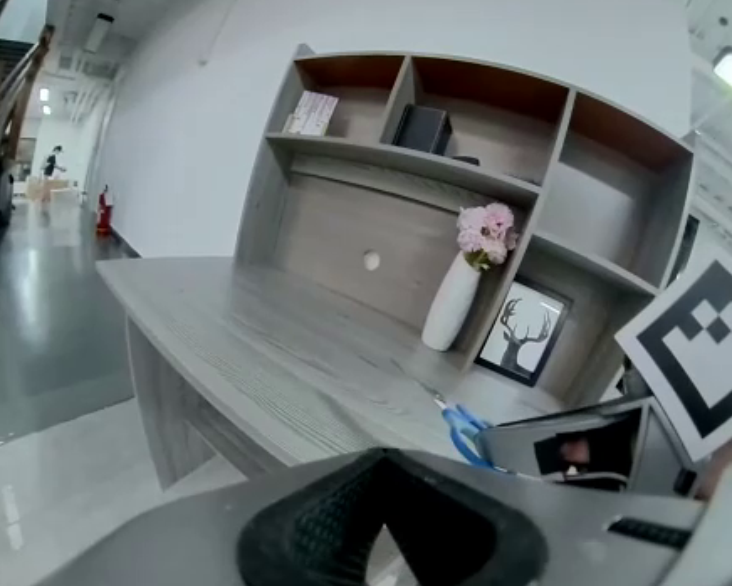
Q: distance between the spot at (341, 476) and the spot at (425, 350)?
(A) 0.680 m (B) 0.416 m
B
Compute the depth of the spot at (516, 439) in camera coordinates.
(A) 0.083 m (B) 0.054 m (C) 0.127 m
C
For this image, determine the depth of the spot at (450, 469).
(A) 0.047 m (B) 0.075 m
B
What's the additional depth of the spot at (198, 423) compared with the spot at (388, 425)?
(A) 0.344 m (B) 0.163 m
A
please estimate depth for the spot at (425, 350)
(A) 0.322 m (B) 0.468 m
B
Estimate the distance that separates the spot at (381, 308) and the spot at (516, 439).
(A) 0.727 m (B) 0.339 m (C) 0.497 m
C
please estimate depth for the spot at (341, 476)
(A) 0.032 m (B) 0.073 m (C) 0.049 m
B
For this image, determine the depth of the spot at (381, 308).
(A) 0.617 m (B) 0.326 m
A
